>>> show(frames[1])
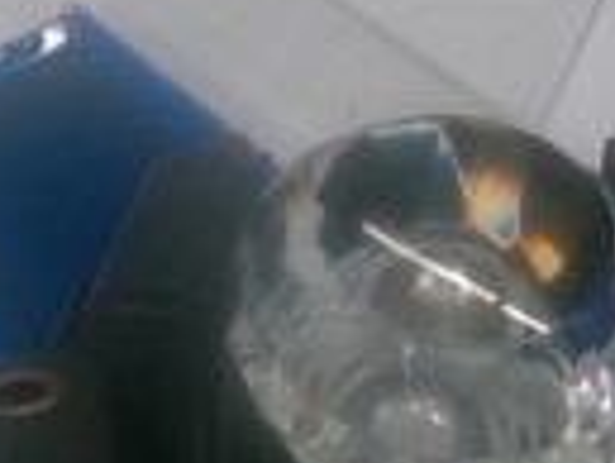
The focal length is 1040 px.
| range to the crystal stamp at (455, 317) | 8cm |
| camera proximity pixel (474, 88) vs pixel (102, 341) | pixel (102, 341) |
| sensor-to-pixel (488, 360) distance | 8cm |
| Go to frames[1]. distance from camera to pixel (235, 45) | 27cm |
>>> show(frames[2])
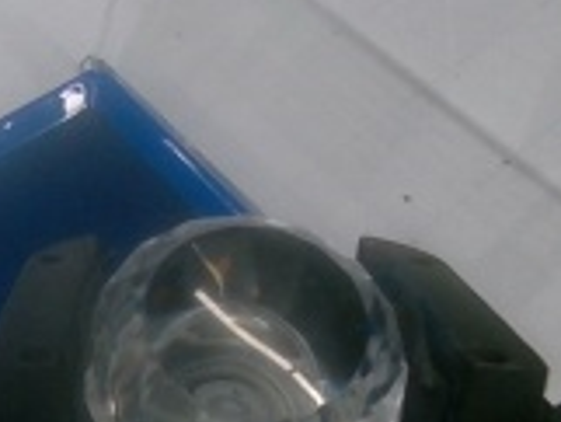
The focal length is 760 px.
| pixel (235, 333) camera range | 9cm |
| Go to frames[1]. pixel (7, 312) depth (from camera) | 23cm |
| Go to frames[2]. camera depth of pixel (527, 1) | 25cm |
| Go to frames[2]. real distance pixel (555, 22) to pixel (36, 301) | 20cm |
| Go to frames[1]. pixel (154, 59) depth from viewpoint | 29cm |
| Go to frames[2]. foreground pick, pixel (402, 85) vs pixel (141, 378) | pixel (141, 378) |
